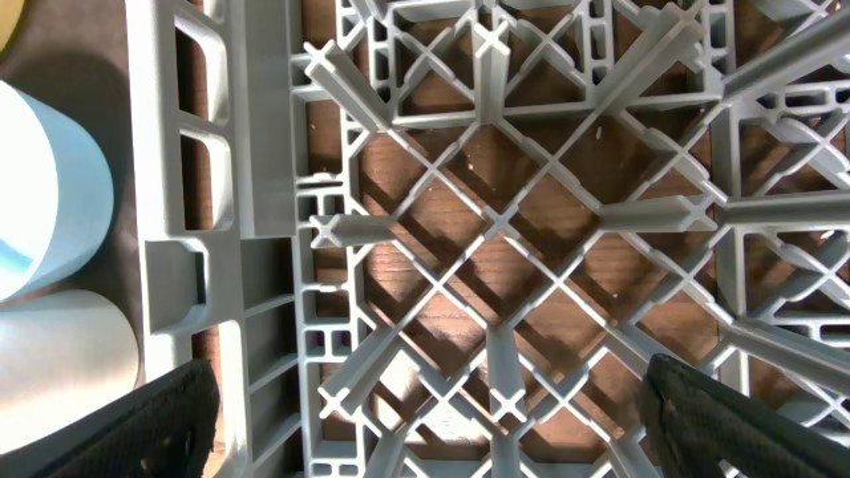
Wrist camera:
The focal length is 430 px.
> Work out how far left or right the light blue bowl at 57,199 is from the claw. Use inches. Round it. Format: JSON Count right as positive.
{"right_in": -7}
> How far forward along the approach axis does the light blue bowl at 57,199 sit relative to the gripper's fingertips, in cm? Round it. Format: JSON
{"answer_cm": 11}
